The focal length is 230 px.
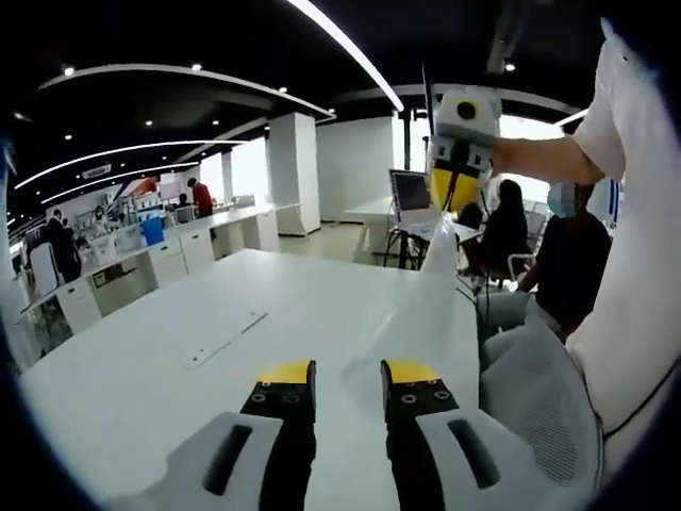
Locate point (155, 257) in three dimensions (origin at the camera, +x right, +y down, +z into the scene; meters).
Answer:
(-1.961, 0.016, 1.685)

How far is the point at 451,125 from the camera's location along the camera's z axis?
216 millimetres

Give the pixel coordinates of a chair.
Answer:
[537, 399]

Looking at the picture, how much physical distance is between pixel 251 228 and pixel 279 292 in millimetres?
2667

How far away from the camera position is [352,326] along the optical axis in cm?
56.3

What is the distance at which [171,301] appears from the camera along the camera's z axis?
65.9cm

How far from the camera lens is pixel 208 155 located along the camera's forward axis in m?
5.422

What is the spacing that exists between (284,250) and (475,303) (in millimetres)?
3430

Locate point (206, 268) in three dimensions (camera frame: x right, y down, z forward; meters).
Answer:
(-0.703, 0.067, 0.972)

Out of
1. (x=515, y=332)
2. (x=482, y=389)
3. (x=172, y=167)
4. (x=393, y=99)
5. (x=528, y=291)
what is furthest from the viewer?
(x=172, y=167)

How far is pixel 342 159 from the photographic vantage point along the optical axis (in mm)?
4812

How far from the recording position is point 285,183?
14.231 feet

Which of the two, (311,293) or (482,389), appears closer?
(482,389)

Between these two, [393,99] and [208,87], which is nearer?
[208,87]

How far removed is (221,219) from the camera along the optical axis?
9.160ft

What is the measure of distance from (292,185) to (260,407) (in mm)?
4594

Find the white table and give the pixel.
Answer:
(138, 362)

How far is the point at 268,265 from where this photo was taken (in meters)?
0.998

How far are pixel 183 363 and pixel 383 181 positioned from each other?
4714mm
